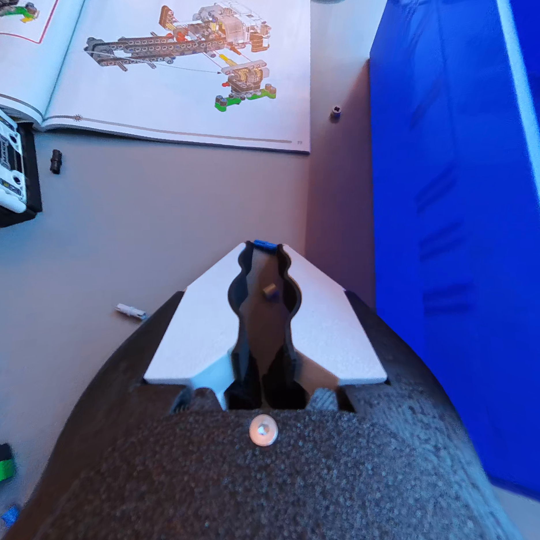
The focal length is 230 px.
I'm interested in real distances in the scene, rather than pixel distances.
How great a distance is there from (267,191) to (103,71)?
157 millimetres

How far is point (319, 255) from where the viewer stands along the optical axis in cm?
15.7

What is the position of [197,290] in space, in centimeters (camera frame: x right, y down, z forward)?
(-3.0, 0.8, 9.5)

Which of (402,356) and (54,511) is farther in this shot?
(402,356)

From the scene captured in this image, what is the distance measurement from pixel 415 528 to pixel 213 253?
5.52 inches

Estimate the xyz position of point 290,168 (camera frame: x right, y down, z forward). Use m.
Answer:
(0.015, -0.075, 0.172)

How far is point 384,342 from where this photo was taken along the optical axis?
2.91 inches

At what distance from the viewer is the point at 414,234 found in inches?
4.27

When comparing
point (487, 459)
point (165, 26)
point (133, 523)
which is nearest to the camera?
point (133, 523)

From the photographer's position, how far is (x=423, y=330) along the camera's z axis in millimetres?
96

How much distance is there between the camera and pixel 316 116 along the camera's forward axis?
0.607ft

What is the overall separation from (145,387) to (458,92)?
0.461ft

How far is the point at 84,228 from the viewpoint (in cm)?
15.1

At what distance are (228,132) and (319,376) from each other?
0.584 feet

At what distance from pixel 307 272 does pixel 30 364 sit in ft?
0.53

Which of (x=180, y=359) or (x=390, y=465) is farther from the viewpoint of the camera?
(x=180, y=359)

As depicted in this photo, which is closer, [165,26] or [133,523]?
[133,523]

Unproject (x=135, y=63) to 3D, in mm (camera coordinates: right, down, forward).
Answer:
(-106, -162, 181)

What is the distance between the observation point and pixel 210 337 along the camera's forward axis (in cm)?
7.5

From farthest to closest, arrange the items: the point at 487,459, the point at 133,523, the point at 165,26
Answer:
the point at 165,26
the point at 487,459
the point at 133,523

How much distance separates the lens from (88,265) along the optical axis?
0.14m

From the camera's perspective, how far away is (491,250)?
0.07 metres

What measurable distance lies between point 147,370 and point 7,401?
130mm
